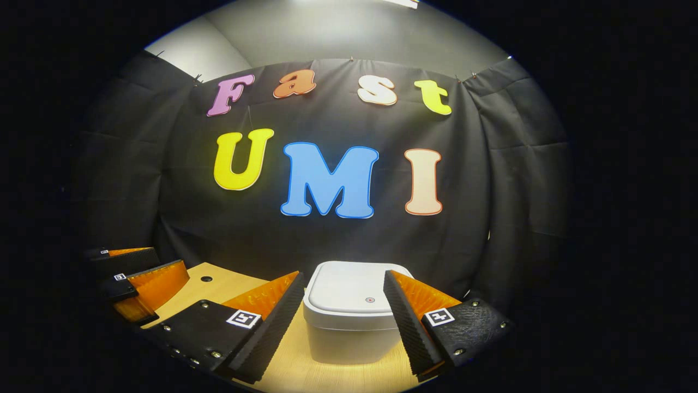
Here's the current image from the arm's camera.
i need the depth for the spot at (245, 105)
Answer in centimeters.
58.4 cm.
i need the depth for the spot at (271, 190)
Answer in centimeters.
59.7 cm.
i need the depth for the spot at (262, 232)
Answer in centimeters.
59.8 cm.
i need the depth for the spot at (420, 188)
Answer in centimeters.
61.7 cm.
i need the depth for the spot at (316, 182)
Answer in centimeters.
60.1 cm.
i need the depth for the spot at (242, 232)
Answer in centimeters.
59.4 cm.
